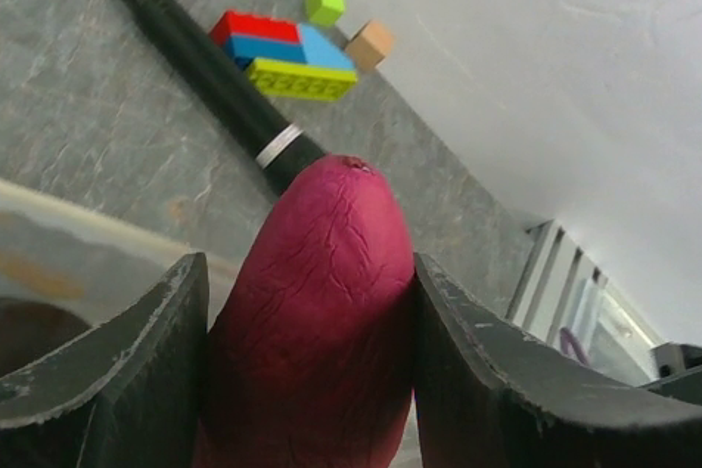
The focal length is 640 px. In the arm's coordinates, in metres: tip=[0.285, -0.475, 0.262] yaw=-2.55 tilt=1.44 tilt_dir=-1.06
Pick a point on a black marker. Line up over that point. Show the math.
Black marker: pixel (283, 151)
Where the gripper would land: (310, 270)
Offset right in the image ≈ 0.106 m (measured in the arm's xy plane; from this camera angle, the point appears left of the landing spot)
Offset up in the image ≈ 0.189 m
Image right, in the arm's axes = (cos(yaw), sin(yaw)) = (cos(-2.55), sin(-2.55)) = (-0.830, -0.558)
Image up, in the arm's axes = (-sin(yaw), cos(yaw)) = (0.558, -0.830)
Move = offset right × image right + offset up × image up = 0.106 × (-0.830, -0.558) + 0.189 × (0.558, -0.830) = (0.017, -0.216) m
Goal = tip + move = (0.285, -0.475) + (0.017, -0.216) = (0.302, -0.691) m
Length of the move = √(0.017² + (-0.216)²) = 0.217 m
Lined up to begin with (within 0.02 m)? 0.217 ≥ 0.02, so no
